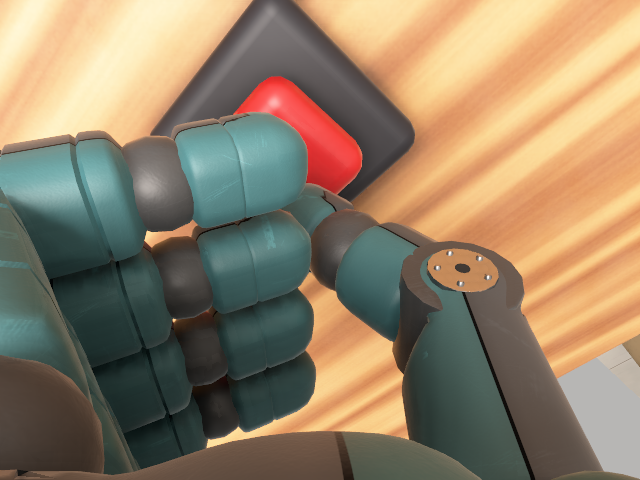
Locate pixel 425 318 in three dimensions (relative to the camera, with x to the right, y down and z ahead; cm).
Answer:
(2.6, 2.0, 11.3)

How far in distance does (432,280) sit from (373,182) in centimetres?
14.5

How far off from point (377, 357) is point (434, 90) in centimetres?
20.2

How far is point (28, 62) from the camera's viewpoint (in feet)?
0.686

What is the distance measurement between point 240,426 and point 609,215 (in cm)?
25.1

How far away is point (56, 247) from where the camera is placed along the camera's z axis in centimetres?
9.1

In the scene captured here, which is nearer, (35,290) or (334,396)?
(35,290)

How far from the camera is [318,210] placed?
5.97 inches

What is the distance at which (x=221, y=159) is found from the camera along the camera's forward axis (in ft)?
0.325

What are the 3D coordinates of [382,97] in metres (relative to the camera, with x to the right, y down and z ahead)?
(0.029, -0.067, 0.210)

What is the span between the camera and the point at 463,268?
0.386 ft

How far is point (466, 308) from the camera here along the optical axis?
106 millimetres

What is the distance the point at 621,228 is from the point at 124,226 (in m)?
0.297

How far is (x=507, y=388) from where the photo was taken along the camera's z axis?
88 millimetres

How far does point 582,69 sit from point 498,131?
0.154 feet

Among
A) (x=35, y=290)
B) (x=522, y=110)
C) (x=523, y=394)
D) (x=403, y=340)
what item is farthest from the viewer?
(x=522, y=110)

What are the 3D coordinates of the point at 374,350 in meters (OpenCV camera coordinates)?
(0.041, 0.083, 0.338)

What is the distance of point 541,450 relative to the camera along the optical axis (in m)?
0.078

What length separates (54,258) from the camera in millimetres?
92

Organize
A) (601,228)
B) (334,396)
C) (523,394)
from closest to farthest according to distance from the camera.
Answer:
(523,394) → (601,228) → (334,396)

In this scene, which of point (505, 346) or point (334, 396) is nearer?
point (505, 346)

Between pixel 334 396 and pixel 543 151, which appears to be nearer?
pixel 543 151

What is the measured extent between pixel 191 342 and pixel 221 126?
0.205 feet
